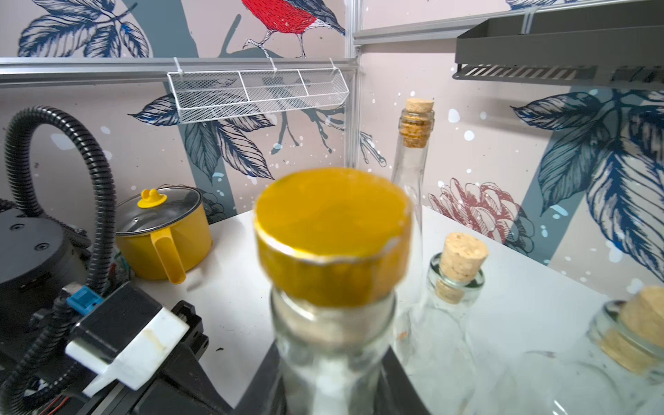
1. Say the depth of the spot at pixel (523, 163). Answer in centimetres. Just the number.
50.6
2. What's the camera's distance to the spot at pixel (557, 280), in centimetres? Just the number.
46.1
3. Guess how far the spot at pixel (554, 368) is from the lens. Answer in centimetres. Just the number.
14.1
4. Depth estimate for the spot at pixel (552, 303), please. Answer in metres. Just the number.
0.416
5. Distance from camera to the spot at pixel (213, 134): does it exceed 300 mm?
Yes
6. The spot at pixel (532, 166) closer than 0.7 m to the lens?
Yes
